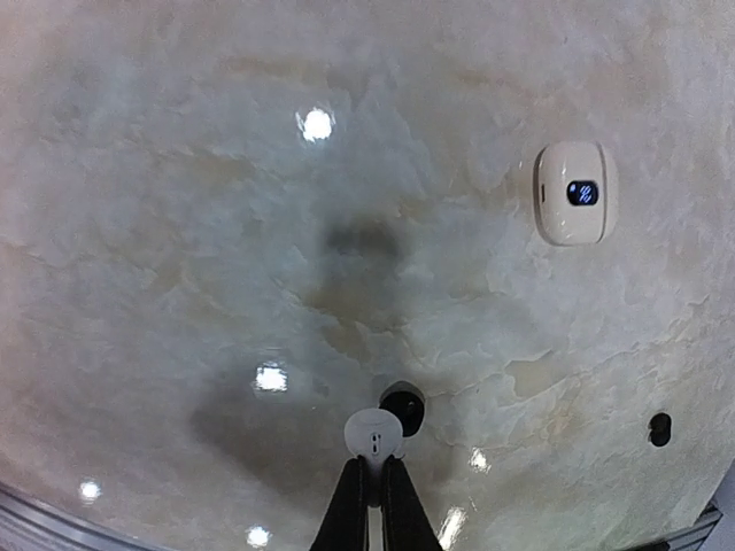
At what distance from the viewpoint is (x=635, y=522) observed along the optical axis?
262mm

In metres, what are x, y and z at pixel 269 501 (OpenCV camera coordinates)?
(-0.063, 0.143, 0.213)

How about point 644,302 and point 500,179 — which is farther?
point 644,302

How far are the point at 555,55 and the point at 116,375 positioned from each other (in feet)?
0.996

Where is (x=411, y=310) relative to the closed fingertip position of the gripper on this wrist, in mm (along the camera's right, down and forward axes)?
(20, -34, 101)

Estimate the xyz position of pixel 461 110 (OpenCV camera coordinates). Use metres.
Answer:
(0.045, -0.079, 0.176)

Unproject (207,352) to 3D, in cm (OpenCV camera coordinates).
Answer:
(-8.5, 4.1, 19.0)

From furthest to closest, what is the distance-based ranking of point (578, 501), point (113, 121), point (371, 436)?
point (578, 501), point (113, 121), point (371, 436)

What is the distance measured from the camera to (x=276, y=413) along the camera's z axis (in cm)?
20.1

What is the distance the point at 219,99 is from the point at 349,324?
12.8 cm

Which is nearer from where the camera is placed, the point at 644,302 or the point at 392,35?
the point at 392,35

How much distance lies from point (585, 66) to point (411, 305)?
0.547 feet

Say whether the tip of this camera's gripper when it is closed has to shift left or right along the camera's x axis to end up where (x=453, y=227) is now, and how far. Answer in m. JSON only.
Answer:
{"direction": "right", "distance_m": 0.040}

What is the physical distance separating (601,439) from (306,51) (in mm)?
303

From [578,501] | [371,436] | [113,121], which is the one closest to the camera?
[371,436]

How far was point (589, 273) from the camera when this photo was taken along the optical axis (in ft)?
0.656

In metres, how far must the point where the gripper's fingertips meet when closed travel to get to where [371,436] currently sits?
0.011

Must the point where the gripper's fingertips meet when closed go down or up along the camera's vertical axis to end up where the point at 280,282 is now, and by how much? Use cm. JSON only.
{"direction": "up", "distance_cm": 4.8}

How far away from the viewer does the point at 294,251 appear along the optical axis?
184 millimetres

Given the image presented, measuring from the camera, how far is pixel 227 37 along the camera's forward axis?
0.521 feet

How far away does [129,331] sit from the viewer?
0.184 metres

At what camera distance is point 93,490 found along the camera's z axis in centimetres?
20.4

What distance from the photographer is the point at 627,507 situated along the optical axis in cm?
25.3

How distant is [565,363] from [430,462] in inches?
3.96

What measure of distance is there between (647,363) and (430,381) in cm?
16.0

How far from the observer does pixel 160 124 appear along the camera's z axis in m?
0.165

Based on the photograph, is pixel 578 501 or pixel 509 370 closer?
pixel 509 370
